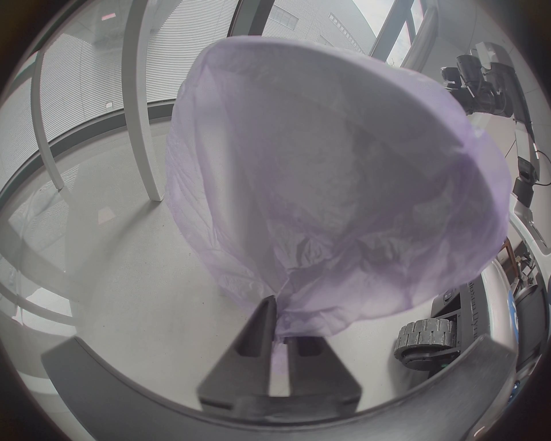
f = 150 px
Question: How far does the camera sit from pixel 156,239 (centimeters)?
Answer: 21.4 centimeters, roughly.

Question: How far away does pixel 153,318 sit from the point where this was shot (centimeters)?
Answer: About 14.8 centimeters from the camera.

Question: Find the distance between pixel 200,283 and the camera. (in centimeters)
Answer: Maybe 20.2 centimeters.

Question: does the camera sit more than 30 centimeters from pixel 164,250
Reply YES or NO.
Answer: NO

